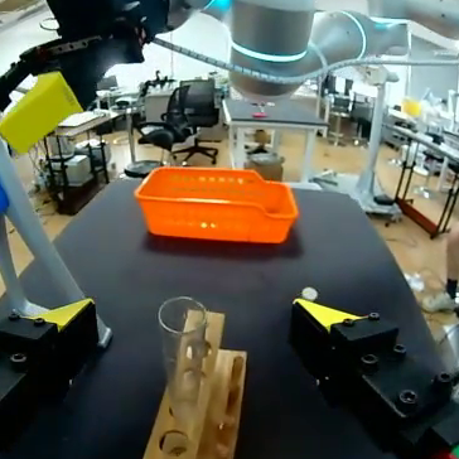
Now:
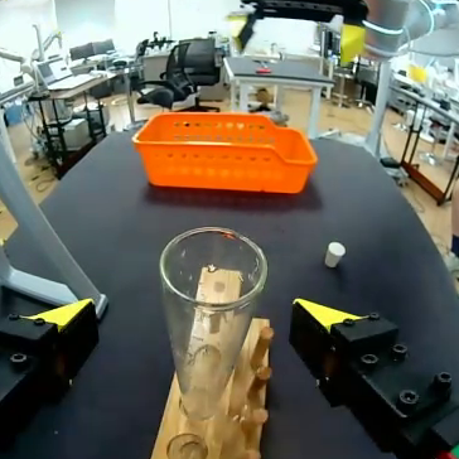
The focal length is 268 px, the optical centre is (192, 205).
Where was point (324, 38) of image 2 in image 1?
[321, 77]
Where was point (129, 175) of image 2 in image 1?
[130, 224]
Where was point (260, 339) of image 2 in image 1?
[234, 367]
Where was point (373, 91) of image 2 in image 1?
[368, 129]
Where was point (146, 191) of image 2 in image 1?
[146, 238]
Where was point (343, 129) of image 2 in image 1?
[338, 169]
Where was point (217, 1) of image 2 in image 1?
[218, 41]
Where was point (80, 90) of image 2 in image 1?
[83, 128]
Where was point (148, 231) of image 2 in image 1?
[147, 276]
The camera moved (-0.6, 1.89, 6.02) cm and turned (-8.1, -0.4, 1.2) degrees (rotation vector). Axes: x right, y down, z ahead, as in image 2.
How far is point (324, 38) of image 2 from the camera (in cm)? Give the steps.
Match in image 1: (321, 77)
Lens distortion: too large to triangulate
Depth ≈ 365.2 cm
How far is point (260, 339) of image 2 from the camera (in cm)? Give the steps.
Match in image 1: (234, 367)
Lens distortion: too large to triangulate
Depth ≈ 16.9 cm
